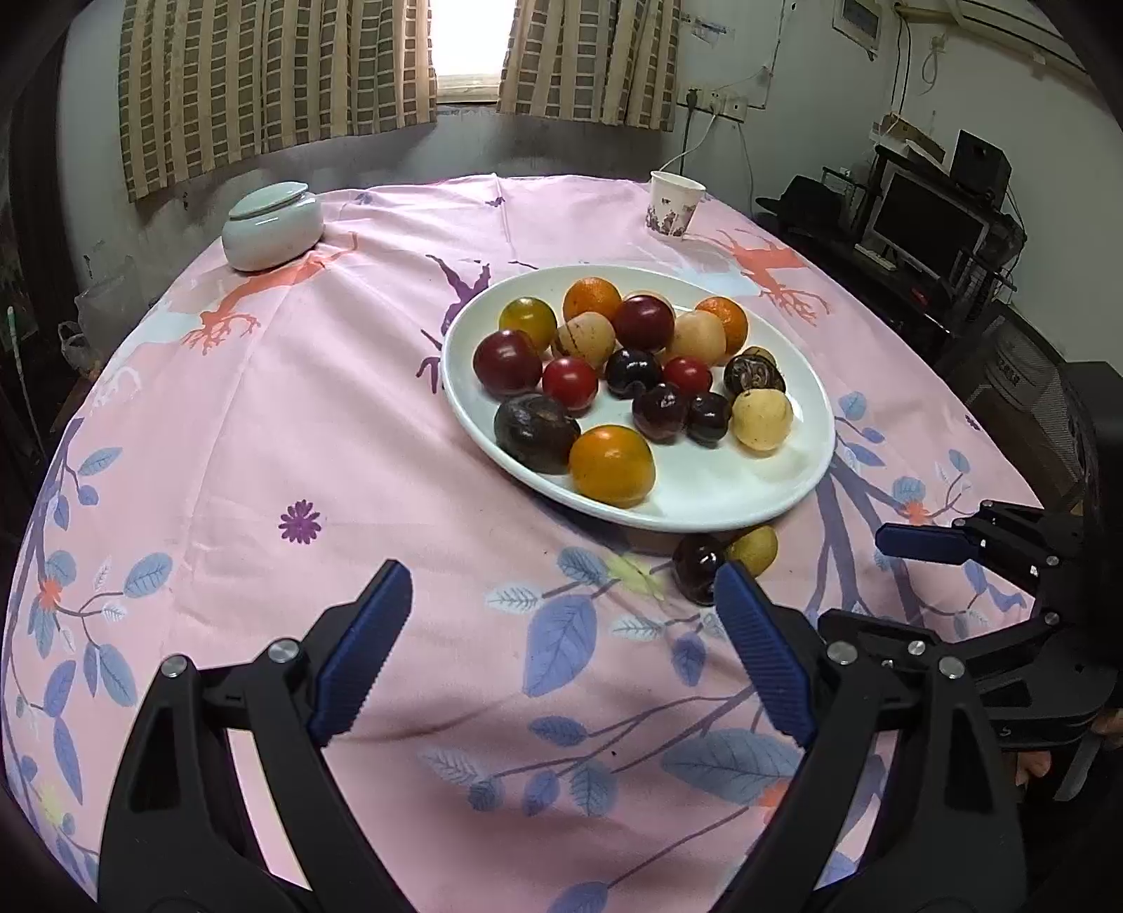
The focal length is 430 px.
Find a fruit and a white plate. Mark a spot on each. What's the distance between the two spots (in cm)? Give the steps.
Fruit: at (610, 458), depth ≈ 19.1 cm
White plate: at (703, 489), depth ≈ 22.6 cm
Difference across the image ≈ 5.9 cm
Depth difference = 22.6 - 19.1 = 3.5 cm
Straight-line distance = sqrt(difference across the image^2 + depth difference^2) = sqrt(5.9^2 + 3.5^2) = 6.9 cm
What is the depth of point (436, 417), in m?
0.249
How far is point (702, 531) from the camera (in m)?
0.186
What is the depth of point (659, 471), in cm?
23.2
